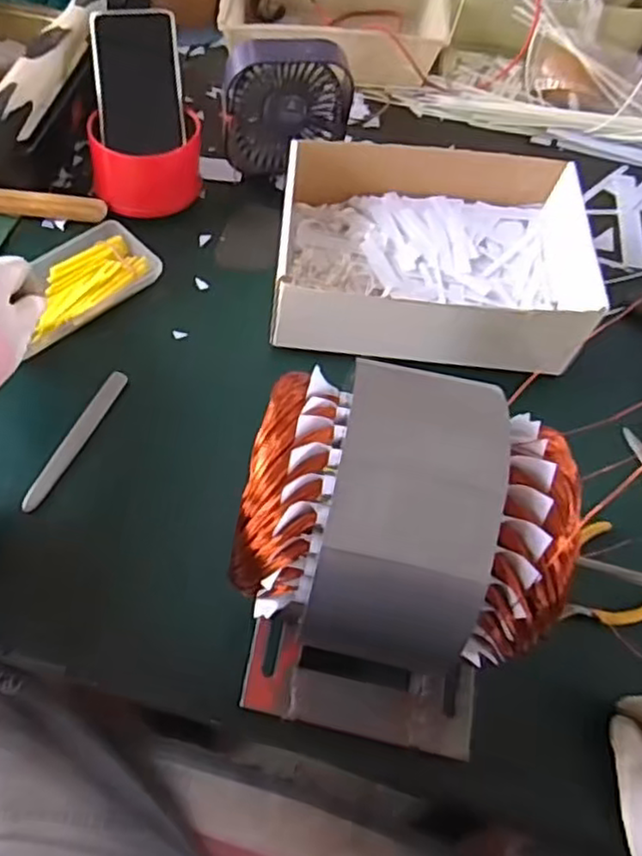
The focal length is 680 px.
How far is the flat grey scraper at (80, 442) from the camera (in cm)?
52.0
